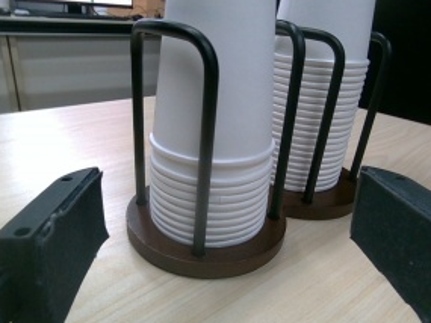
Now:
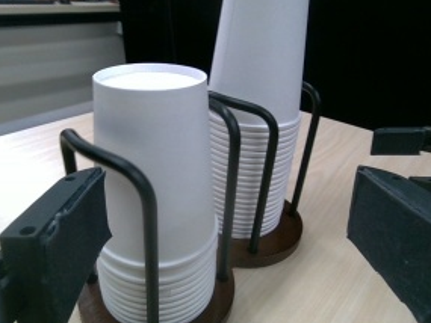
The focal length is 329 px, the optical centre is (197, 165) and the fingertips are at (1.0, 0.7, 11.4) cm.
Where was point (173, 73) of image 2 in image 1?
out of view
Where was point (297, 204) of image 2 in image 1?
[357, 171]
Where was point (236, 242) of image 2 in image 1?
[289, 193]
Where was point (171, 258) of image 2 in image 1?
[227, 156]
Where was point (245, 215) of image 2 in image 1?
[301, 162]
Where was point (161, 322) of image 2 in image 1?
[207, 234]
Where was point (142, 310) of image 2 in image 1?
[190, 217]
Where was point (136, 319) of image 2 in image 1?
[183, 229]
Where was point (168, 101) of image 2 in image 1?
out of view
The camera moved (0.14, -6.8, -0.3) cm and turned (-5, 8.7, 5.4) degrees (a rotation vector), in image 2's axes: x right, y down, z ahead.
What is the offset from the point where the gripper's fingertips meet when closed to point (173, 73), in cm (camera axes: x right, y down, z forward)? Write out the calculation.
Same point in image 1: out of view, so can't triangulate
Depth by eye ~ 17.4 cm
Right of the camera = (x - centre x) * depth / focal length = (173 - 197) * 17.4 / 329 = -1.3 cm
Down from the camera = (y - centre y) * depth / focal length = (73 - 165) * 17.4 / 329 = -4.9 cm
From the fingertips = (right, down, depth) - fingertips = (-1.3, -4.9, 17.4) - (1.0, 0.7, 11.4) = (-2.3, -5.6, 6.0) cm
Between the fingers? no
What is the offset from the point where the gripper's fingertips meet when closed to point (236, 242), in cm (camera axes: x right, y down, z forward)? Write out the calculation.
Same point in image 1: (289, 193)
Lens distortion: small
Corrected for the turn = (289, 193) rotated by (5, -8.7, -5.4) degrees = (238, 158)
Shift in y = 158 - 242 = -84 px
Pixels from centre = 158 - 165 = -7 px
Depth = (focal length * move down - pixels from centre * move ahead) / shift = (329 * (-6.8) - (-7) * (-0.3)) / (-84) = (-2237.2 - 2.1) / (-84) = -2239.3 / (-84) = 26.7 cm
Right of the camera = (x - centre x) * depth / focal length = (236 - 197) * 26.7 / 329 = 3.2 cm
Down from the camera = (y - centre y) * depth / focal length = (242 - 165) * 26.7 / 329 = 6.2 cm
From the fingertips = (right, down, depth) - fingertips = (3.2, 6.2, 26.7) - (1.0, 0.7, 11.4) = (2.2, 5.5, 15.3) cm
Between the fingers? no
